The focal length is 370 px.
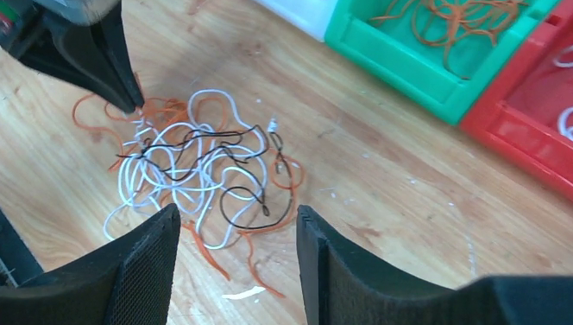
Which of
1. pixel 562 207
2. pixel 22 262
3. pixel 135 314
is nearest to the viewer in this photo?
pixel 135 314

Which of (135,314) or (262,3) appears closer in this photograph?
(135,314)

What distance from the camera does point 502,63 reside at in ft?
0.773

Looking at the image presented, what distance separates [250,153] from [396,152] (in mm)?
116

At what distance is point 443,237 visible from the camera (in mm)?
268

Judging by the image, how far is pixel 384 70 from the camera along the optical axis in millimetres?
281

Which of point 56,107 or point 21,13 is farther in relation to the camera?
point 56,107

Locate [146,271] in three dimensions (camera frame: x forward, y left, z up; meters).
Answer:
(0.093, 0.036, -0.028)

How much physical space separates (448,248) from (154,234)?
224 mm

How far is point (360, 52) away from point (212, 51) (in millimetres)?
146

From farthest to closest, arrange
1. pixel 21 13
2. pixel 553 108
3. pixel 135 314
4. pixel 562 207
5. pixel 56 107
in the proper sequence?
1. pixel 56 107
2. pixel 553 108
3. pixel 562 207
4. pixel 21 13
5. pixel 135 314

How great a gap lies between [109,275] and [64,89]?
372 mm

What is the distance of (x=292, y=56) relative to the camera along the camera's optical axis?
340 mm

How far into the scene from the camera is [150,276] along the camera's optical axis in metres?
0.097

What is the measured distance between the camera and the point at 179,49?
1.194ft

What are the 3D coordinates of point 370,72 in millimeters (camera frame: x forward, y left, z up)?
(292, -64, 69)

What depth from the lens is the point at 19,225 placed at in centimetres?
32.5

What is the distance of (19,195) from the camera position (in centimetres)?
33.6

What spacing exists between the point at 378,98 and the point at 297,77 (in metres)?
0.072

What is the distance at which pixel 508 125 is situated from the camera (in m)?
0.246

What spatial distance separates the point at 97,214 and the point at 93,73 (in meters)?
0.157

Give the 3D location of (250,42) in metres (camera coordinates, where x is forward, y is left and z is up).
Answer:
(0.352, 0.035, 0.114)
